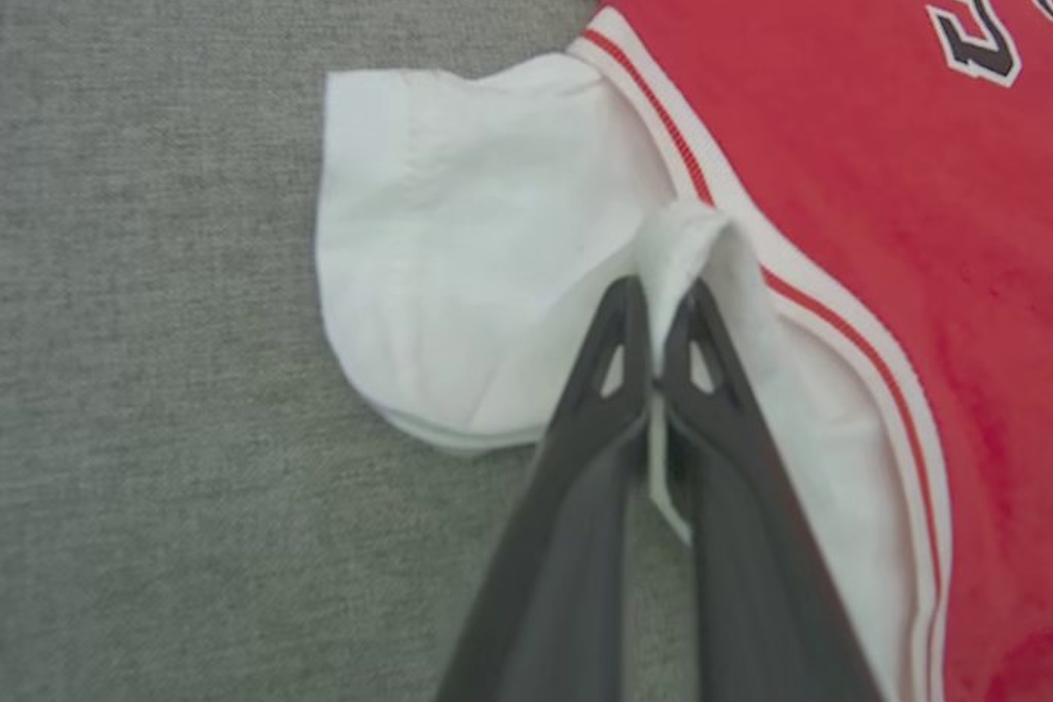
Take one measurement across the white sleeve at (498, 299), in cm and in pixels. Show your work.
Actual span ≈ 6.7 cm
Opposite edges: (479, 79), (511, 444)
Apparent span = √((511 - 479)² + (444 - 79)²) = 366 px
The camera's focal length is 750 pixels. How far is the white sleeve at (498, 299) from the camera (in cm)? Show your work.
Distance from the camera = focal length × actual span / apparent span = 750 × 6.7 / 366 = 13.7 cm
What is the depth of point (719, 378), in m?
0.086
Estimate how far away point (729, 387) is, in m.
0.083
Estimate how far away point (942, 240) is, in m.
0.166
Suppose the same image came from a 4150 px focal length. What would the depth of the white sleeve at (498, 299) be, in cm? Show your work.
Distance from the camera = focal length × actual span / apparent span = 4150 × 6.7 / 366 = 76.0 cm
